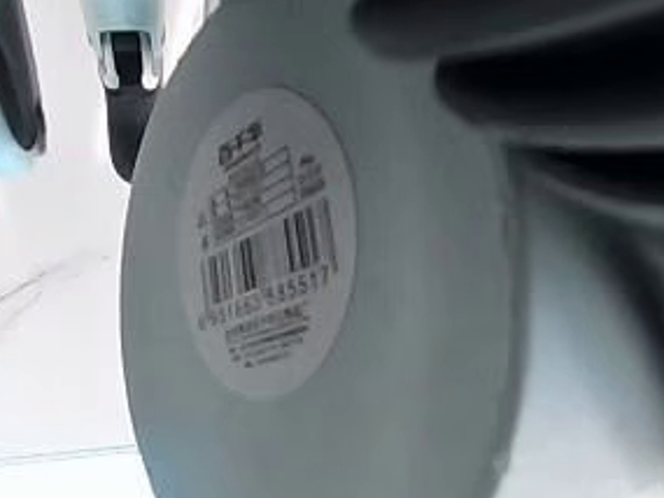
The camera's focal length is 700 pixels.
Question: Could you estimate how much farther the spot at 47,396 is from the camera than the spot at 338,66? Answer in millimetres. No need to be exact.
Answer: 961 millimetres.

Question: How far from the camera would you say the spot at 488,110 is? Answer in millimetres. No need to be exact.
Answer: 70 millimetres.

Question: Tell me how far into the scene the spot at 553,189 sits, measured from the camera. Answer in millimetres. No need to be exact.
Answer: 71 millimetres.

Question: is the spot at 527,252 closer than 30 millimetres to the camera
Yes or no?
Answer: No.

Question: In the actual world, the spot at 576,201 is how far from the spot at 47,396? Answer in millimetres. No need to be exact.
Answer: 1092 millimetres.

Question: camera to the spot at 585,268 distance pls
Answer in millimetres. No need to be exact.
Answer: 74 millimetres.

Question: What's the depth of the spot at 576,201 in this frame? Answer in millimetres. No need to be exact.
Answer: 71 millimetres.

